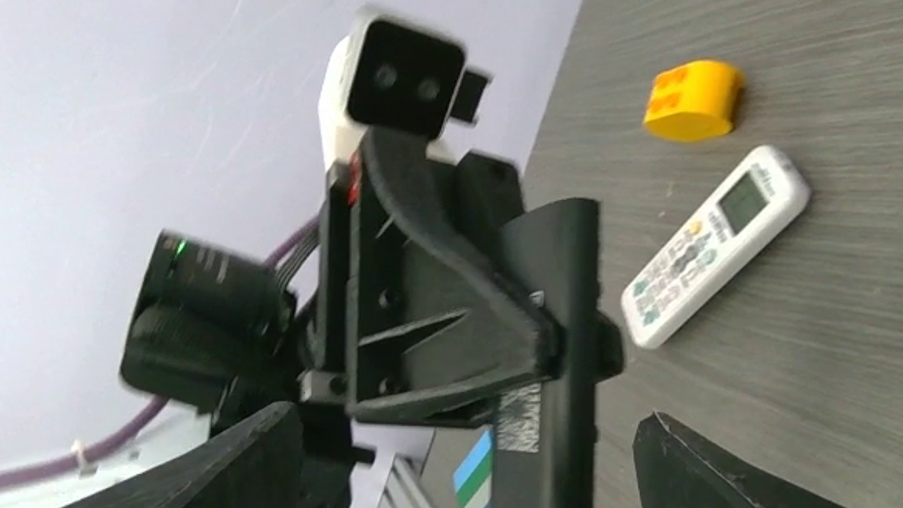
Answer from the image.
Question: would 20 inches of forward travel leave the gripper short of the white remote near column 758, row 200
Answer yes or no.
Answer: no

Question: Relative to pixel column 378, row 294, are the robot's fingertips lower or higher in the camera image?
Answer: The robot's fingertips are lower in the camera image.

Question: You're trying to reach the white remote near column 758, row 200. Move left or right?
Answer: Looks like right.

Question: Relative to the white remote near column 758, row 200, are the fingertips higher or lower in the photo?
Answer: The fingertips are lower in the photo.

